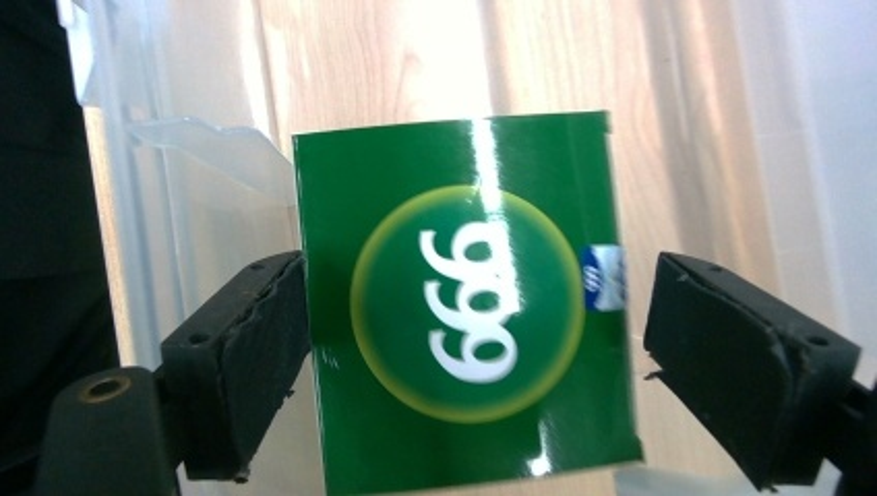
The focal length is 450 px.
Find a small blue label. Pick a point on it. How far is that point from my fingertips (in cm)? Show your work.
Where the fingertips would meet: pixel (472, 282), depth ≈ 11.2 cm
Small blue label: pixel (605, 284), depth ≈ 10.7 cm
Forward = object depth - fingertip depth = 10.7 - 11.2 = -0.5 cm
Right of the fingertips ≈ 3.1 cm
Down from the fingertips ≈ 0.0 cm
Distance = √(forward² + right² + down²) = √((-0.5)² + 3.1² + 0.0²) = 3.1 cm
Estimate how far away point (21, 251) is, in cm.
19.2
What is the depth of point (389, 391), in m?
0.103
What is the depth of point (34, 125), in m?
0.200
